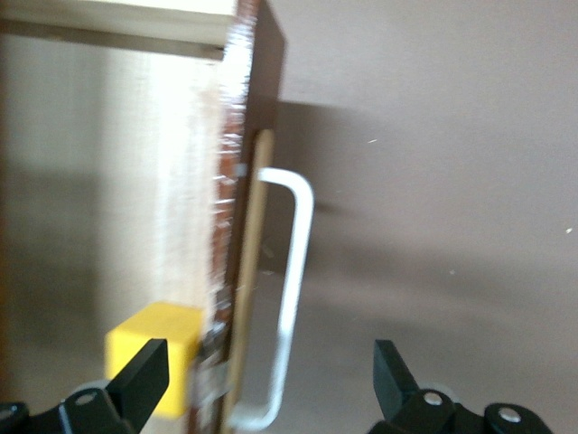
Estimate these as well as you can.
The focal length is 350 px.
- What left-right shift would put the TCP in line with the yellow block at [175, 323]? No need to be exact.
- That's 7 centimetres to the left.
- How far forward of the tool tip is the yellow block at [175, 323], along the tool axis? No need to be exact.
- 6 centimetres from the fingertips.
